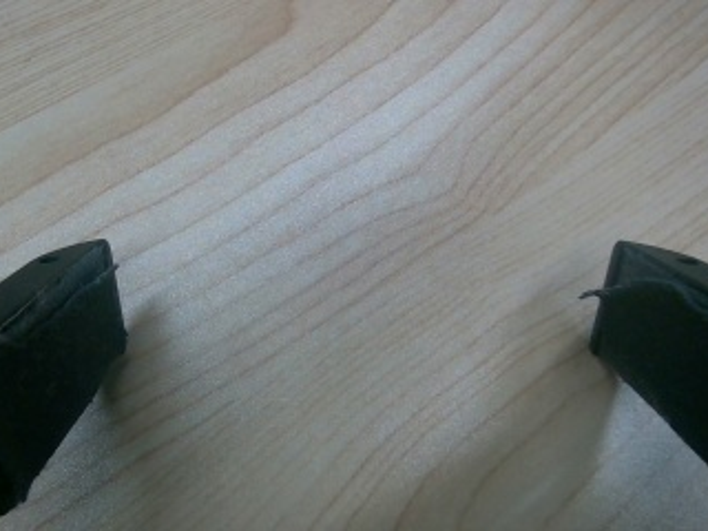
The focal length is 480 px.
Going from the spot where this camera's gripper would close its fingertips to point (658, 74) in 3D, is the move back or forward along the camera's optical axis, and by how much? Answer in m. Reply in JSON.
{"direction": "forward", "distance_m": 0.020}

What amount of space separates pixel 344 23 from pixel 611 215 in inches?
3.35

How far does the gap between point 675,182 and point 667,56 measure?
4.1 centimetres

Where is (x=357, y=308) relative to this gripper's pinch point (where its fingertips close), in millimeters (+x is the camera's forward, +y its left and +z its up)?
(-11, 2, -7)

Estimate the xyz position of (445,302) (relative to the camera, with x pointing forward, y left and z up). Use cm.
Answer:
(10.3, -1.9, -0.8)

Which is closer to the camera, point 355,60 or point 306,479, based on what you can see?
point 306,479

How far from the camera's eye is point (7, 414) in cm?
5.4

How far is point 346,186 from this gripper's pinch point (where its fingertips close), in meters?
0.021

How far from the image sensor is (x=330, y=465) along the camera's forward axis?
89mm

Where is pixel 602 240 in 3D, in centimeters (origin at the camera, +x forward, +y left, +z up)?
(11.1, -5.5, 0.6)

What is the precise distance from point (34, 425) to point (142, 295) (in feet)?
0.139

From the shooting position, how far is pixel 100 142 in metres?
0.112

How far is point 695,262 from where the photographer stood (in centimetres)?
7.7

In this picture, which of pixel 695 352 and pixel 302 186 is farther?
pixel 302 186

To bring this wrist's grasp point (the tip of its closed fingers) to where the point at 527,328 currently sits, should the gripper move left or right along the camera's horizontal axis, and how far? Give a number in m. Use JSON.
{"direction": "right", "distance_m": 0.034}

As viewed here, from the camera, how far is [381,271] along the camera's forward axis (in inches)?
4.13

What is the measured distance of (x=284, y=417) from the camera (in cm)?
9.2

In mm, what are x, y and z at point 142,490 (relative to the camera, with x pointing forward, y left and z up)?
(85, 39, -41)

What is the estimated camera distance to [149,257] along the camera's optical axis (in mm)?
102

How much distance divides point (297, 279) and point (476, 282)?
38mm

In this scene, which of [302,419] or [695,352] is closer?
[695,352]

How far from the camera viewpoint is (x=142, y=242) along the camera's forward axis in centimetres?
10.3

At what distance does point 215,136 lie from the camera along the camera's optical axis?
0.115m

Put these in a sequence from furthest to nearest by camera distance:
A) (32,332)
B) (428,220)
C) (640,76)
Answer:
(640,76)
(428,220)
(32,332)

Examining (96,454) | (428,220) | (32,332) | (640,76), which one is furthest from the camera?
(640,76)

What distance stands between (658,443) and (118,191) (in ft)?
0.407

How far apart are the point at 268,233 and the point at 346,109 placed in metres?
0.039
